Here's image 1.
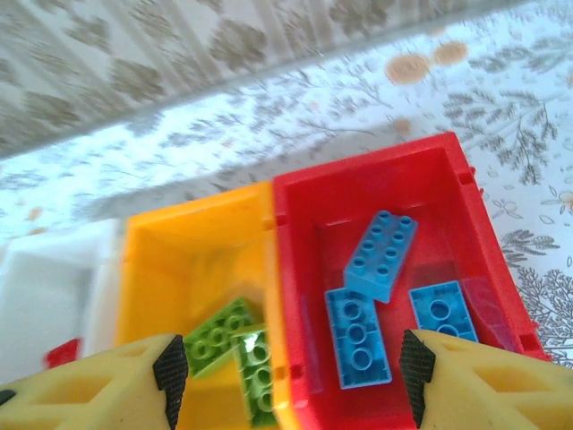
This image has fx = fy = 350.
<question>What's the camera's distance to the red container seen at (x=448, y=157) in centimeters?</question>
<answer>Roughly 20.6 cm.</answer>
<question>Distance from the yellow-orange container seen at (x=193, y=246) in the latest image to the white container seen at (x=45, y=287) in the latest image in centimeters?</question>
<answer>Roughly 14.9 cm.</answer>
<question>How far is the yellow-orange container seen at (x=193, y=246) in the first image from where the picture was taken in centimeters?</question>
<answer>Roughly 30.1 cm.</answer>
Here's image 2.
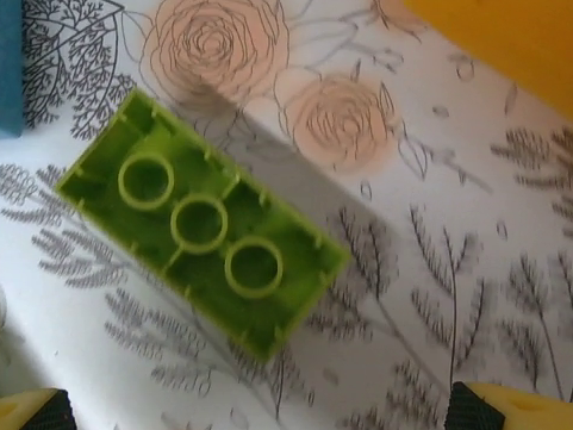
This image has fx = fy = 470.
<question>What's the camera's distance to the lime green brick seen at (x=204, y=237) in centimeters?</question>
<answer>Roughly 10.9 cm.</answer>
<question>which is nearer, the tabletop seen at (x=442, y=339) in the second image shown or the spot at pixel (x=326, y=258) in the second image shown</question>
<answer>The spot at pixel (x=326, y=258) in the second image shown.</answer>
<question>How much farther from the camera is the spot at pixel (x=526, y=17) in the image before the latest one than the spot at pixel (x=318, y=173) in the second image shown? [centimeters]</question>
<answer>18.7 cm.</answer>
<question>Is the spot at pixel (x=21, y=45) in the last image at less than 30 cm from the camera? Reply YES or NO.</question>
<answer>YES.</answer>
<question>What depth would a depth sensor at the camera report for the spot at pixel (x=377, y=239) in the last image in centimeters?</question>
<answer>Roughly 12.8 cm.</answer>
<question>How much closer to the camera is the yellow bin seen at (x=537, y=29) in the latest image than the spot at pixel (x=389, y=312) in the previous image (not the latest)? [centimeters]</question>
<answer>15.5 cm.</answer>
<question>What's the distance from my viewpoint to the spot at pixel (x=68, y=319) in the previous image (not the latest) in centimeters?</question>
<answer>Roughly 33.7 cm.</answer>
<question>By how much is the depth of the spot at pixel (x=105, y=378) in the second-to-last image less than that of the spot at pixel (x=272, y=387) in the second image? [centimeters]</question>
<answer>5.5 cm.</answer>
